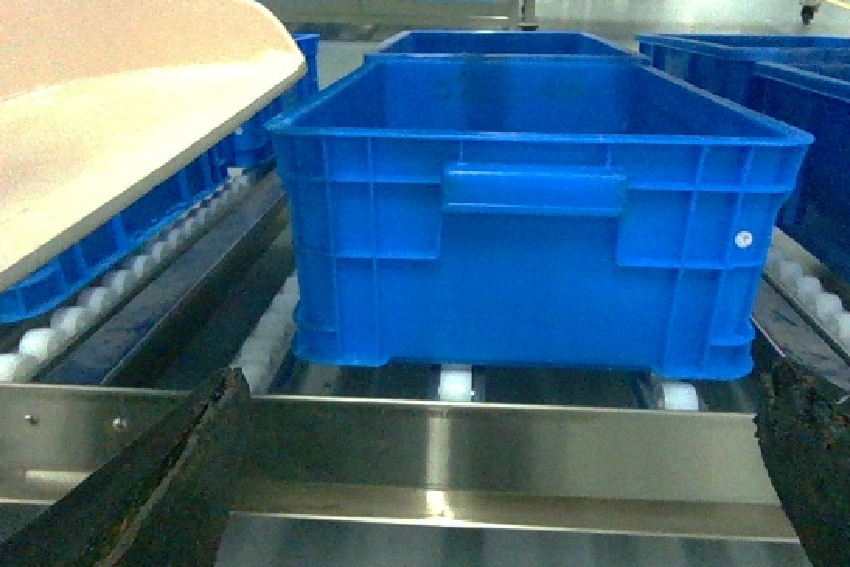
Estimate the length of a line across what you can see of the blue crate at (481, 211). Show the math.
True size: about 28.8 cm
Opposite edges: (291, 204), (772, 222)
Size in pixels = sqrt((772 - 291)^2 + (222 - 204)^2) = 481 px
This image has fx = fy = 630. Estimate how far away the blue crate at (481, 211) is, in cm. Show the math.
Distance from the camera = focal length * true size / size in pixels = 630 * 28.8 / 481 = 37.7 cm
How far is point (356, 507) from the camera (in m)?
0.408
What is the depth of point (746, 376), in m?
0.439
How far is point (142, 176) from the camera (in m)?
0.213
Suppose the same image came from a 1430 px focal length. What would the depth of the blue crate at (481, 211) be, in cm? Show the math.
Distance from the camera = focal length * true size / size in pixels = 1430 * 28.8 / 481 = 85.6 cm
